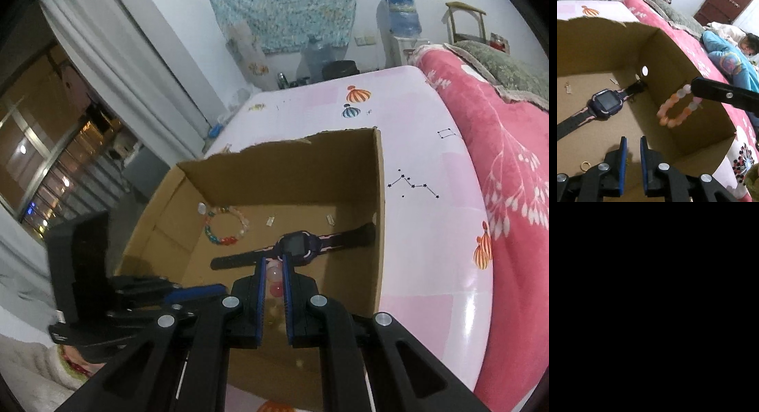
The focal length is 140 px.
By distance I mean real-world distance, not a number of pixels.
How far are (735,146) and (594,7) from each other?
2.145ft

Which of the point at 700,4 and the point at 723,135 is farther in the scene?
the point at 700,4

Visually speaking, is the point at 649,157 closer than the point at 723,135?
Yes

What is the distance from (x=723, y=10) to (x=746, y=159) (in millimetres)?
2936

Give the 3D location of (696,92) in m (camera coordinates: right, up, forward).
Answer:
(0.039, 0.008, 0.134)

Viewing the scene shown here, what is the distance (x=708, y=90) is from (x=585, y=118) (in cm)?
16.1

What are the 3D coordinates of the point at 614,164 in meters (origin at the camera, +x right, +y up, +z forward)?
(-0.028, -0.043, 0.082)

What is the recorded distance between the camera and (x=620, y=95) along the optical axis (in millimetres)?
224

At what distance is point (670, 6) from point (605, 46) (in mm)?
658

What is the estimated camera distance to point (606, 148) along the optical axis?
17.1 cm

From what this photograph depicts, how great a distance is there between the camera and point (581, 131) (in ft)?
0.53

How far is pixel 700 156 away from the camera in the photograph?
0.18 metres

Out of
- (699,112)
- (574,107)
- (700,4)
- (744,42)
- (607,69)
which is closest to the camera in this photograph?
(574,107)

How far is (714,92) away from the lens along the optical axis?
123 mm

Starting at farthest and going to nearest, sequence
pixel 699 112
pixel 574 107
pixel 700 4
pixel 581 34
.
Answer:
pixel 700 4 → pixel 699 112 → pixel 574 107 → pixel 581 34

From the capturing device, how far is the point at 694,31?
0.78 metres

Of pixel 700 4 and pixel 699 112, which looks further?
pixel 700 4

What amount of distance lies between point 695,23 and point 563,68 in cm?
90.0

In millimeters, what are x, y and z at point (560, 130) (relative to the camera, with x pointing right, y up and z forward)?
(-126, -38, 143)

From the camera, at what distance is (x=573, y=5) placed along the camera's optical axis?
13.64 inches

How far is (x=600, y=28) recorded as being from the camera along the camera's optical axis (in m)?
0.17

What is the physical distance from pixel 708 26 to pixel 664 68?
155.5 centimetres

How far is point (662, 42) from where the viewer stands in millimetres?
232
